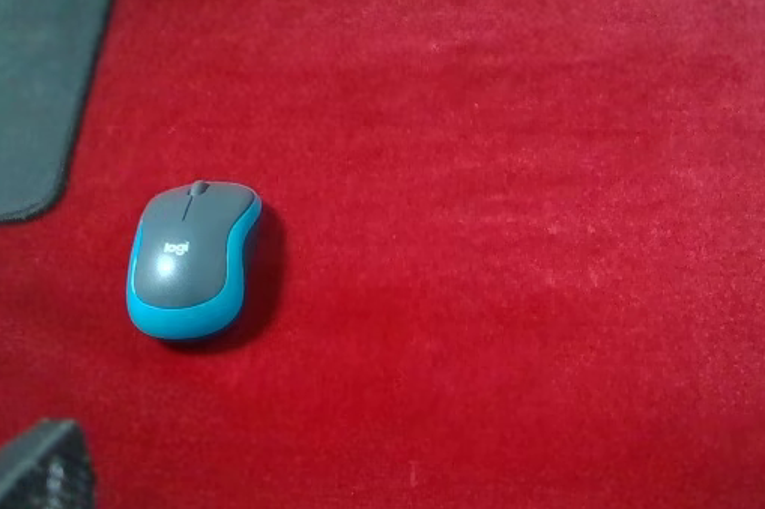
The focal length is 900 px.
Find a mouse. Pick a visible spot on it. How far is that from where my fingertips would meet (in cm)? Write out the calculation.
Where the fingertips would meet: pixel (439, 484), depth ≈ 12.0 cm
Mouse: pixel (194, 230), depth ≈ 42.5 cm
Ahead = object depth - fingertip depth = 42.5 - 12.0 = 30.5 cm
Right of the fingertips ≈ -10.3 cm
Down from the fingertips ≈ -4.1 cm
Total distance = √(ahead² + right² + down²) = √(30.5² + (-10.3)² + (-4.1)²) = 32.5 cm
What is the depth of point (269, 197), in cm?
48.3
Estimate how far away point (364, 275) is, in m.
0.45
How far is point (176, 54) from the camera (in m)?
0.56
